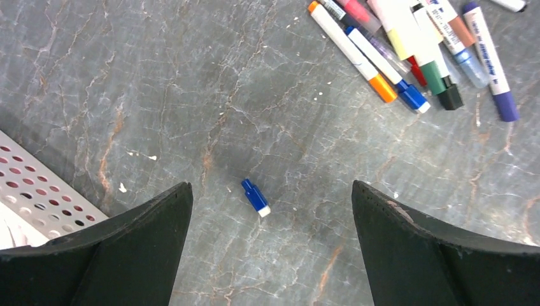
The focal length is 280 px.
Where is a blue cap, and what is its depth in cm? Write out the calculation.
Pixel: (409, 94)
Edges: (398, 83), (425, 110)
Size in pixels = √((425 - 398)² + (110 - 83)²) = 38 px
Physical size ≈ 3.8 cm
Depth = focal length × physical size / size in pixels = 280 × 3.8 / 38 = 28.0 cm
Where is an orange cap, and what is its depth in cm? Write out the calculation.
Pixel: (377, 82)
Edges: (373, 77), (392, 100)
Size in pixels = √((392 - 373)² + (100 - 77)²) = 30 px
Physical size ≈ 3.0 cm
Depth = focal length × physical size / size in pixels = 280 × 3.0 / 30 = 28.0 cm
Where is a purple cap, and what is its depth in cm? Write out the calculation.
Pixel: (505, 103)
Edges: (501, 93), (511, 121)
Size in pixels = √((511 - 501)² + (121 - 93)²) = 30 px
Physical size ≈ 2.9 cm
Depth = focal length × physical size / size in pixels = 280 × 2.9 / 30 = 27.1 cm
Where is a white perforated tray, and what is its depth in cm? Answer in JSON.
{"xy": [42, 204], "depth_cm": 23.9}
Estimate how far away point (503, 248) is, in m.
0.061
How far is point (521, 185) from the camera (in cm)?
28.4
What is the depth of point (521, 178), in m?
0.283
